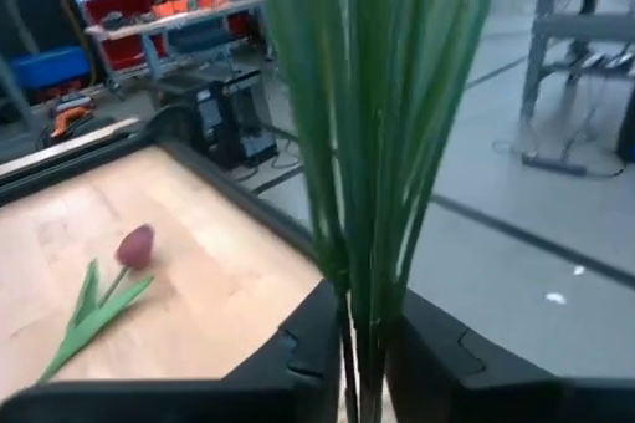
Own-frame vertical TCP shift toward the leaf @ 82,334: down
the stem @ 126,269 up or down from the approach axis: down
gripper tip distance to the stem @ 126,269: 37.4 cm
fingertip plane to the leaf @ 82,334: 20.0 cm
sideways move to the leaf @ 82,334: left 21.9 cm
